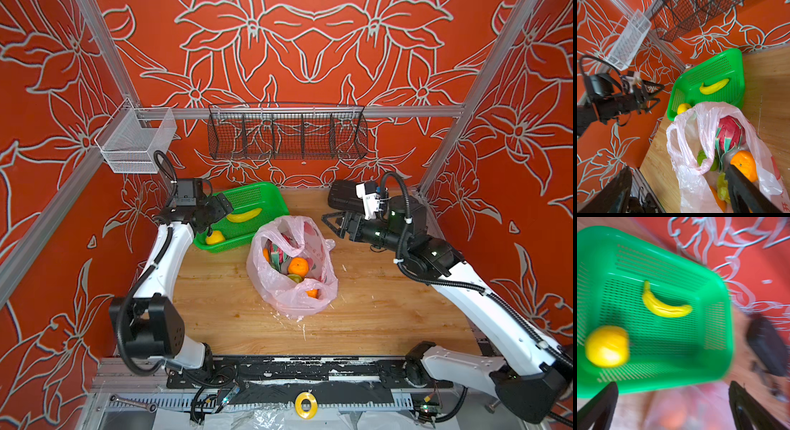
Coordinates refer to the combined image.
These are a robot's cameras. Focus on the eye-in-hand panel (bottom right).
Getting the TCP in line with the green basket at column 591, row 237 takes 5.3 inches to the left and 4.5 inches up.
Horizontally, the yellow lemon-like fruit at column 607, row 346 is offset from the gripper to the left.
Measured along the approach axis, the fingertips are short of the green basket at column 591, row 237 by 7.0 inches.
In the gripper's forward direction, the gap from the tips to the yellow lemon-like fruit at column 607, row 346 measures 3.9 inches.
